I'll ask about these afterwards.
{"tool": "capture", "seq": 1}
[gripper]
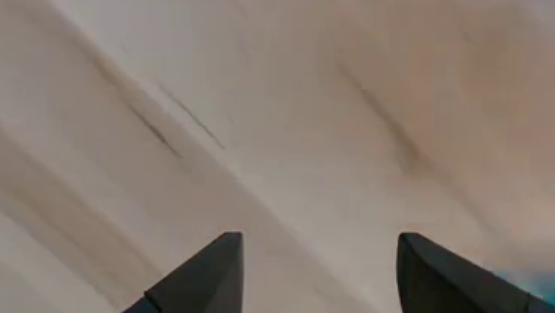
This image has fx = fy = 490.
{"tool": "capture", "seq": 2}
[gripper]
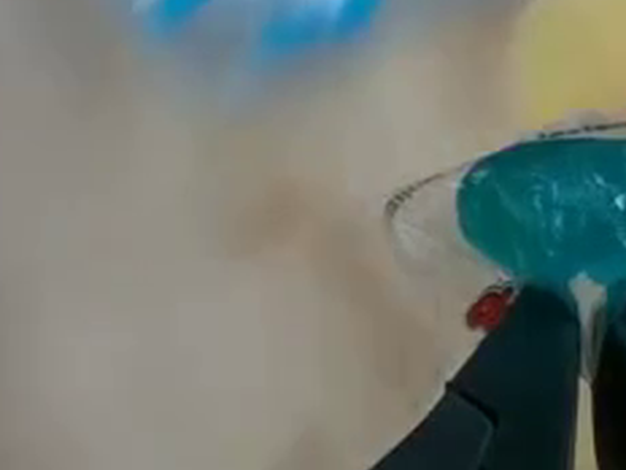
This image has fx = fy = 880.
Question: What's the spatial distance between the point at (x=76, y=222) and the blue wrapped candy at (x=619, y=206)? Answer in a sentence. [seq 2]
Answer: A straight line from the point at (x=76, y=222) to the blue wrapped candy at (x=619, y=206) would be 216 millimetres long.

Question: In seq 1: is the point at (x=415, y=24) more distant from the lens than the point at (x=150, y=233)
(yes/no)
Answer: No

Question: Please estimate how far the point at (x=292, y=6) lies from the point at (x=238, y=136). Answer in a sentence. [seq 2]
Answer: distance from the point at (x=292, y=6) to the point at (x=238, y=136) is roughly 47 millimetres

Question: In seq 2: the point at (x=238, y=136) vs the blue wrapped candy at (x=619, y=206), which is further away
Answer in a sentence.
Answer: Of the point at (x=238, y=136) and the blue wrapped candy at (x=619, y=206), the one sitting further away is the point at (x=238, y=136).

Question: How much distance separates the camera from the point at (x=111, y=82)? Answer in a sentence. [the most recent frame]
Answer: The estimated depth of the point at (x=111, y=82) from the camera is 316 millimetres.

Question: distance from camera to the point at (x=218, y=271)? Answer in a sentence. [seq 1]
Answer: The point at (x=218, y=271) lies at roughly 83 millimetres from the camera.

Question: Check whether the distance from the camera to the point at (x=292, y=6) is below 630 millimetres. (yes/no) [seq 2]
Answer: Yes

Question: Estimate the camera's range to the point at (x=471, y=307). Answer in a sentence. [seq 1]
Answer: The scene depth at the point at (x=471, y=307) is 74 millimetres.

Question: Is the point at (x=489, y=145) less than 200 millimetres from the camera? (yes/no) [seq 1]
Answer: Yes

